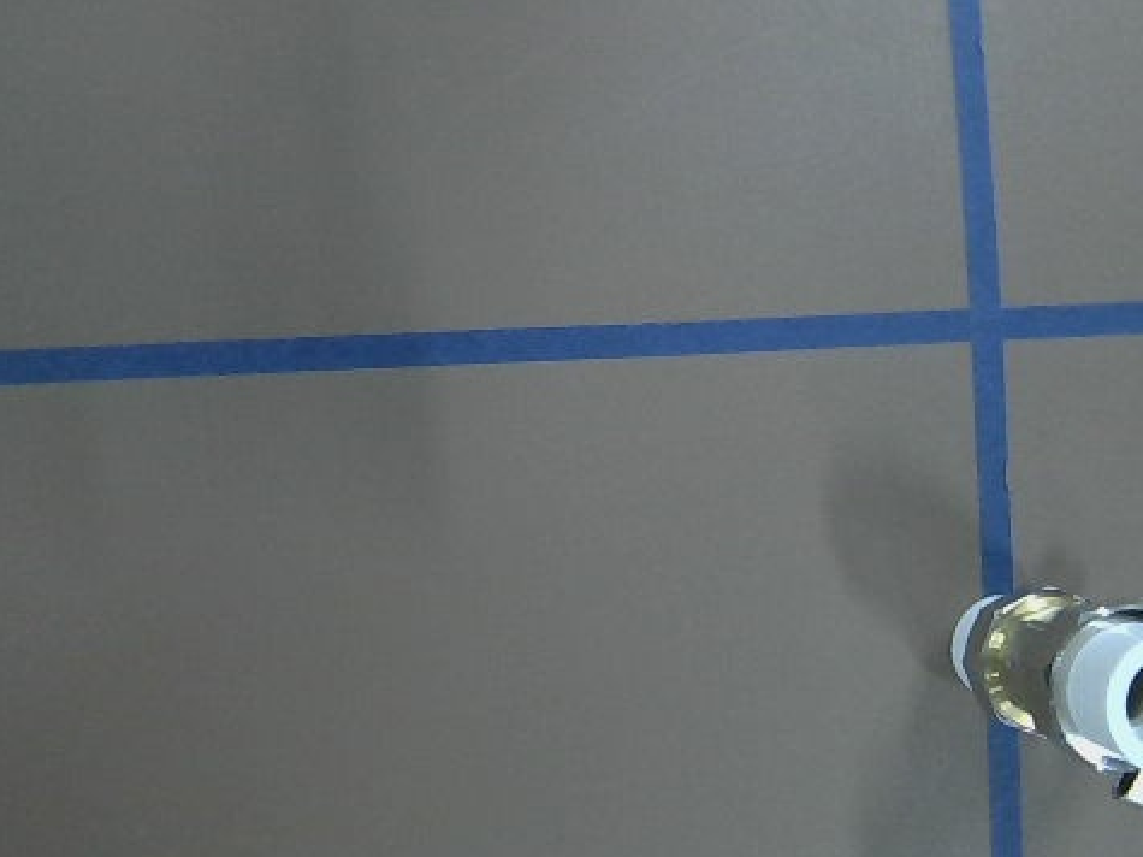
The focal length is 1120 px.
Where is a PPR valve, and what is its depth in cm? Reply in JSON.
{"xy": [1127, 687], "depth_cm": 25.6}
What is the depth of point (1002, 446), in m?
0.346
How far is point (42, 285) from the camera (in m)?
0.324
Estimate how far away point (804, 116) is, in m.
0.338
